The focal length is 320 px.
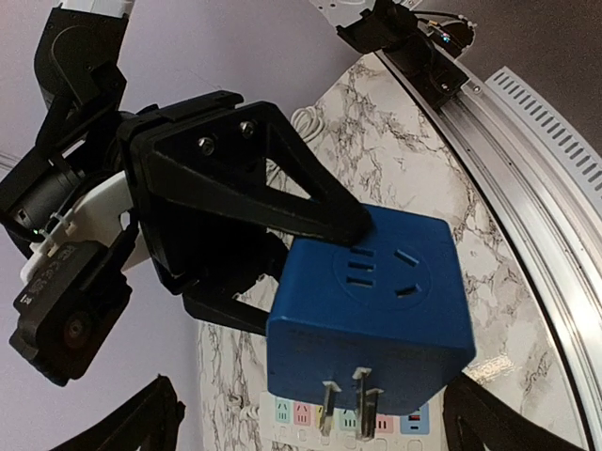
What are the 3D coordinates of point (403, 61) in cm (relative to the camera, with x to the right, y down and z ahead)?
(14.1, -24.7, 40.3)

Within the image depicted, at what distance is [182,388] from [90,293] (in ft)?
2.311

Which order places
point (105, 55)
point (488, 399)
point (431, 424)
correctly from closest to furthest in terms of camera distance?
point (488, 399) < point (105, 55) < point (431, 424)

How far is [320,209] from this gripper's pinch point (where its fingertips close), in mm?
60

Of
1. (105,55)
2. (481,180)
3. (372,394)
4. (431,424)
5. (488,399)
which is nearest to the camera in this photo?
(488,399)

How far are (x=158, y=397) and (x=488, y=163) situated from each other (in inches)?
14.32

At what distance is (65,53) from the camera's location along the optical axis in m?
0.125

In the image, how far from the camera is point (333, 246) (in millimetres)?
98

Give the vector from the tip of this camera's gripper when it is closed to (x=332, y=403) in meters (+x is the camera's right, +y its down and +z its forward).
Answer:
(0.008, 0.008, 0.009)

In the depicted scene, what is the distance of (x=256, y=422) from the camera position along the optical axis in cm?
48.1

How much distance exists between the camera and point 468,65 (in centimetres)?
36.0

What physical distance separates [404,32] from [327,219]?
371mm

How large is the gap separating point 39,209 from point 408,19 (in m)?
0.432

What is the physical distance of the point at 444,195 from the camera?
349 mm

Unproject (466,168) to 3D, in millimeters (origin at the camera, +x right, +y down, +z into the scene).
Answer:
(185, -73, 334)

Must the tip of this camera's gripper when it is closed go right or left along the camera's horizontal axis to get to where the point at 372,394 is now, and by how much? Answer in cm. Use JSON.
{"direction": "right", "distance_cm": 2.1}

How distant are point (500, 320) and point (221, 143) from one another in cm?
28.5

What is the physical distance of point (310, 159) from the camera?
4.63 inches

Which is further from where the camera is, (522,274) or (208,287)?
(522,274)

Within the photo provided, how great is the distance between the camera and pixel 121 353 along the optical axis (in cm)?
61.8

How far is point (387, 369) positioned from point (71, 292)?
0.109 m

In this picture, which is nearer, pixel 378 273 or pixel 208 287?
pixel 378 273

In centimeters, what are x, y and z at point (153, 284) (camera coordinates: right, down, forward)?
(-41.1, 14.1, 77.8)

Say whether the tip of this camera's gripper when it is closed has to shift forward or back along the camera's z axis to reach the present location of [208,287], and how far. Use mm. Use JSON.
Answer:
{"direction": "forward", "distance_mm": 61}

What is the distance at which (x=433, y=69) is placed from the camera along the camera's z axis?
39.8 centimetres

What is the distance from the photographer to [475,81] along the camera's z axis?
1.140 ft

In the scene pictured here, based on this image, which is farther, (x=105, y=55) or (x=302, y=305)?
(x=105, y=55)
